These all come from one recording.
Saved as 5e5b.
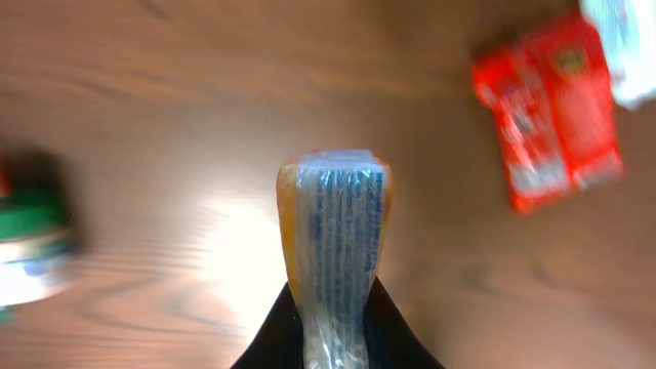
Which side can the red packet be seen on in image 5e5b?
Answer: right
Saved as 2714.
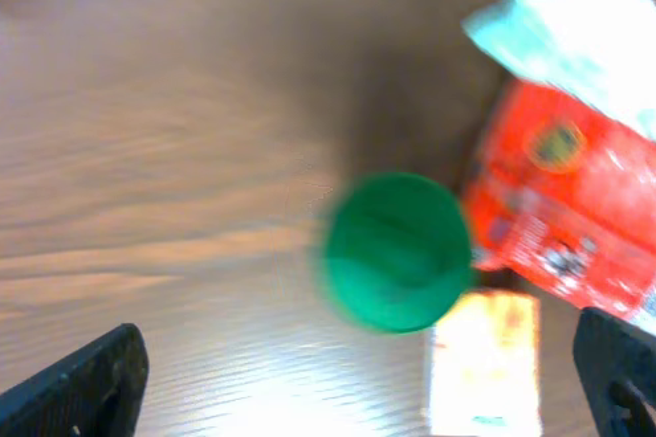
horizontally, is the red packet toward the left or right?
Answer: right
